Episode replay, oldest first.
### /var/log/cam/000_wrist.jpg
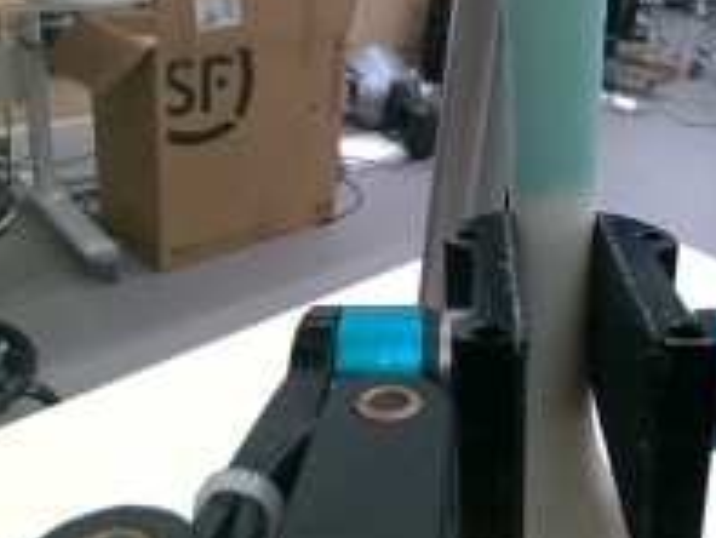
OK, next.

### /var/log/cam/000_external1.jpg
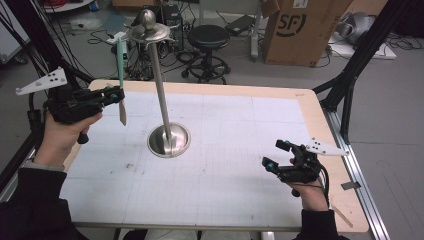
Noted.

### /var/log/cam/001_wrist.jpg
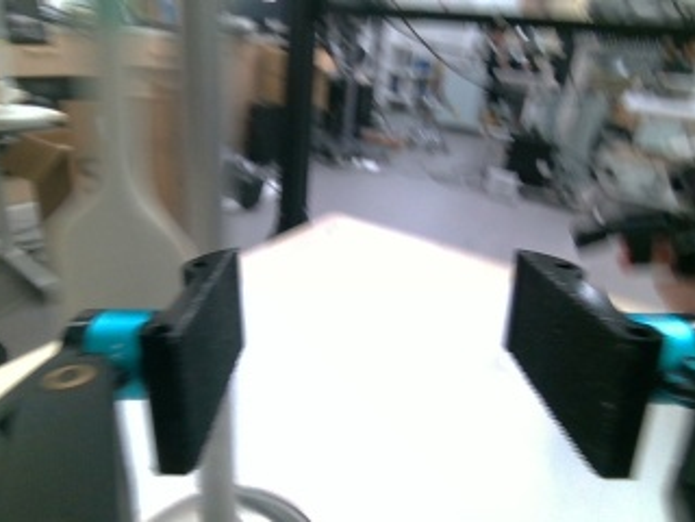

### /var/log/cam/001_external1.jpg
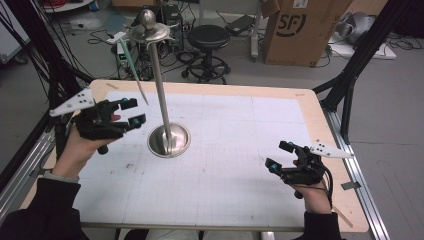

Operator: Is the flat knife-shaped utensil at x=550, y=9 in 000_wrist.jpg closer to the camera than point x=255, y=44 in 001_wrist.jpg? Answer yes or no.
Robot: yes
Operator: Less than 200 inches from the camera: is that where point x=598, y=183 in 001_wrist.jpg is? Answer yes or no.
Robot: yes
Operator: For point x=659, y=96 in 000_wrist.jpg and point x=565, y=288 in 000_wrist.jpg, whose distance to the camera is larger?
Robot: point x=659, y=96 in 000_wrist.jpg
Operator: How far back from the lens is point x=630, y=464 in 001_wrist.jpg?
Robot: 3.0 inches
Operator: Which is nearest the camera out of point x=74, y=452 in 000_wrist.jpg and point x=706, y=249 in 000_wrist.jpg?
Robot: point x=74, y=452 in 000_wrist.jpg
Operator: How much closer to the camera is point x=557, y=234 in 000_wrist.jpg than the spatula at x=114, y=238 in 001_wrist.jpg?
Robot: 2.4 inches
